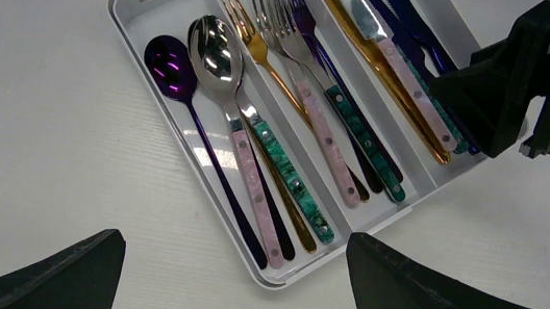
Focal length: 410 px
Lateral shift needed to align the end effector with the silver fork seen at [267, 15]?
For the silver fork seen at [267, 15]: 0.019 m to the right.
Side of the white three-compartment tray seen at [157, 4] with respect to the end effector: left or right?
Left for the white three-compartment tray.
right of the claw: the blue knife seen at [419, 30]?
Yes.
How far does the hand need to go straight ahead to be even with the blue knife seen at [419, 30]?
The blue knife seen at [419, 30] is 0.275 m ahead.
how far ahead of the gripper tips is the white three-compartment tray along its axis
0.272 m more.
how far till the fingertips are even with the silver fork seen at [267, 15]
Around 0.270 m forward.
